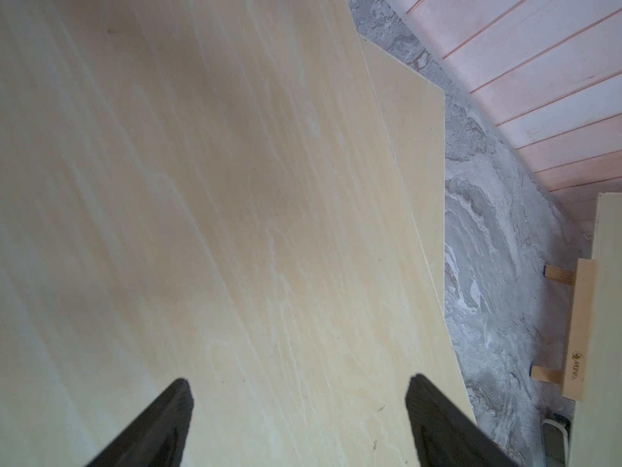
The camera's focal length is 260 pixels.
sensor-to-spot at [514, 451] distance: 0.381 metres
farther target (the spot at [131, 380], the spot at [227, 349]): The spot at [227, 349]
depth to the spot at [434, 80]: 0.321 metres
camera-to-spot at [355, 97] distance: 0.195 metres
the spot at [23, 265]-the spot at [554, 260] closer to camera: The spot at [23, 265]
